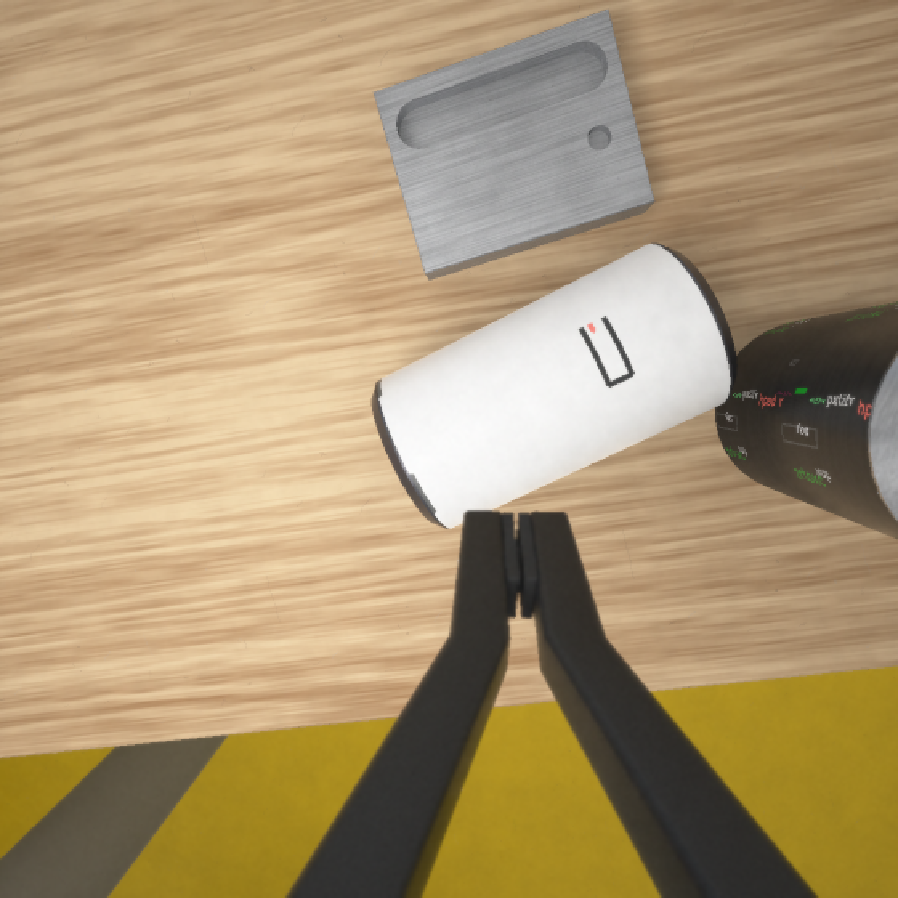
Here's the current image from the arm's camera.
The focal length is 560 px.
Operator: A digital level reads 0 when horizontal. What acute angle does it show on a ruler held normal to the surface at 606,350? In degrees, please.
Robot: 80
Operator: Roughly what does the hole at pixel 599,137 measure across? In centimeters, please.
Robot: 0.9
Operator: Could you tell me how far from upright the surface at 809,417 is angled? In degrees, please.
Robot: 0
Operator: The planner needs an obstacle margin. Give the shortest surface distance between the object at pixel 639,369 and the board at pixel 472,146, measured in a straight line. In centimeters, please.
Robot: 2.1
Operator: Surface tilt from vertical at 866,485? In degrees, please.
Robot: 0
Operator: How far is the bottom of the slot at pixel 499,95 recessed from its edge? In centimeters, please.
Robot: 0.8
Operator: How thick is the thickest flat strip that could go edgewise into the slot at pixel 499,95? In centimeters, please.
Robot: 1.9
